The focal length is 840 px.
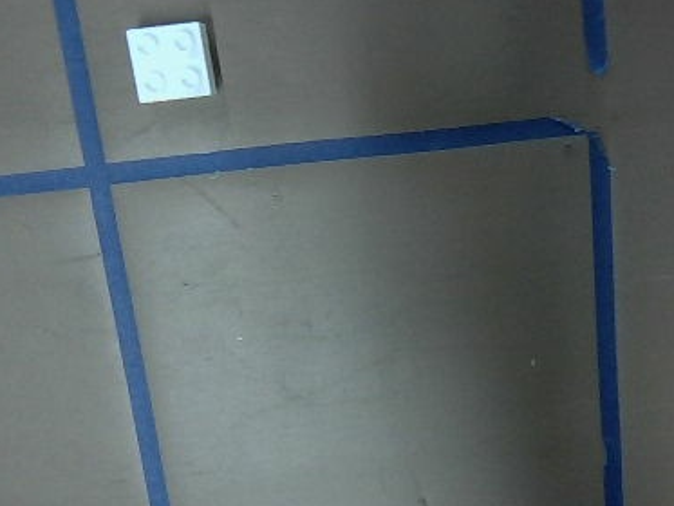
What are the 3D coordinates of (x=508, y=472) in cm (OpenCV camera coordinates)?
(9.2, 11.7, 44.2)

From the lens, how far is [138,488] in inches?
17.51

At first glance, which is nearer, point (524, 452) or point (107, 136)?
point (107, 136)

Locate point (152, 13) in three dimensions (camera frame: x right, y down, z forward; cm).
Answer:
(-8.3, -10.9, 38.7)

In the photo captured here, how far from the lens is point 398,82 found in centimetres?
39.3

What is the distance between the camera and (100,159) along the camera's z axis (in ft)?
1.321

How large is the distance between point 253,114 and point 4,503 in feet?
0.793

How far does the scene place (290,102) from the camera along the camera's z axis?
395 millimetres

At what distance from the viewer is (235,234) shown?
0.411 metres

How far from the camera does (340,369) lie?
0.428m

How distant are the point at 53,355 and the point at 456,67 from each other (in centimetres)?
24.3

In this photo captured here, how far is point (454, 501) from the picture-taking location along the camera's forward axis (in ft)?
1.464

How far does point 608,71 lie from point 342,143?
5.14 inches

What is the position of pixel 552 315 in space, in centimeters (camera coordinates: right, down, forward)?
(10.9, 3.2, 42.0)

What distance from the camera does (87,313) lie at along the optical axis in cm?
42.1

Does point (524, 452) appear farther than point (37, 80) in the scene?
Yes

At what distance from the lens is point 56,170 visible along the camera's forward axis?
404 mm

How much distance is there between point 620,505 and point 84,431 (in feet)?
0.941

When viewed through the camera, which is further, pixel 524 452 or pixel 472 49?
pixel 524 452

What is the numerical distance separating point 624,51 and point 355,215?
14.9 cm

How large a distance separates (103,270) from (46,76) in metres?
0.094
